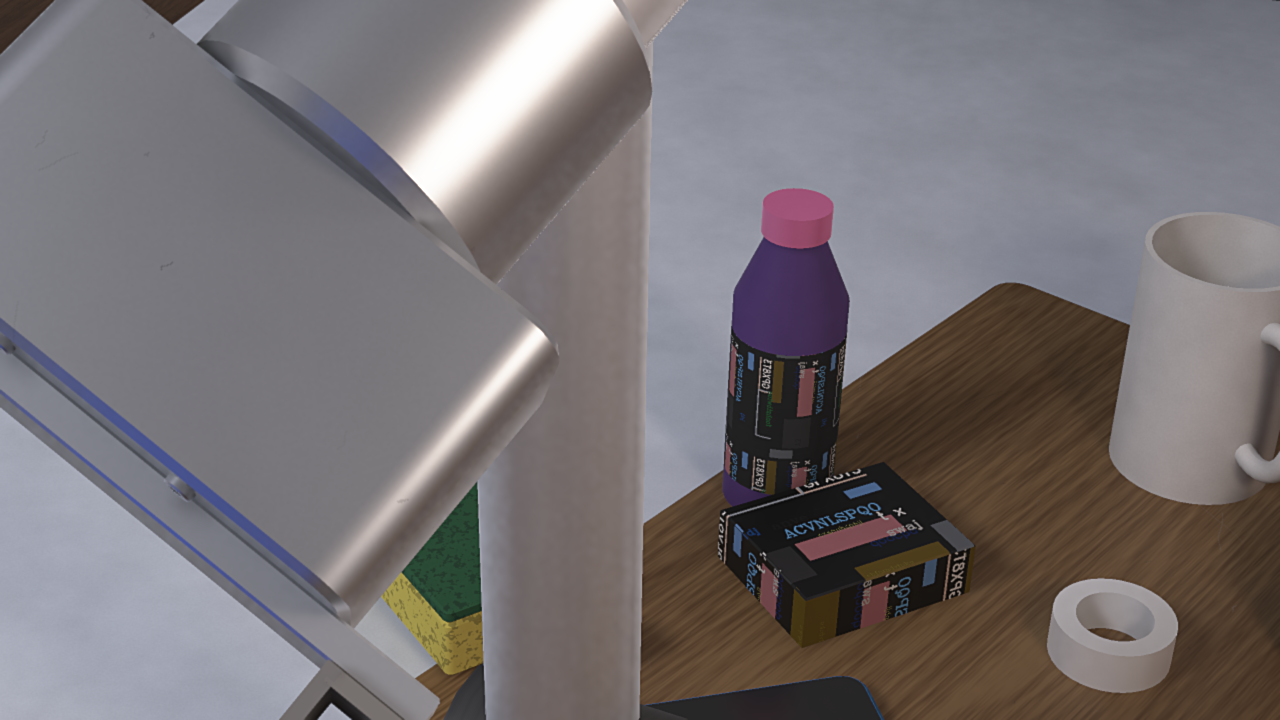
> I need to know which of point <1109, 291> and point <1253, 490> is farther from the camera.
point <1109, 291>
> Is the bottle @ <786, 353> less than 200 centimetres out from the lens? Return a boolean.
true
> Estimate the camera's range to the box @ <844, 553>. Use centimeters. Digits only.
85.5
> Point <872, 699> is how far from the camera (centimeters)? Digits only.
80.5
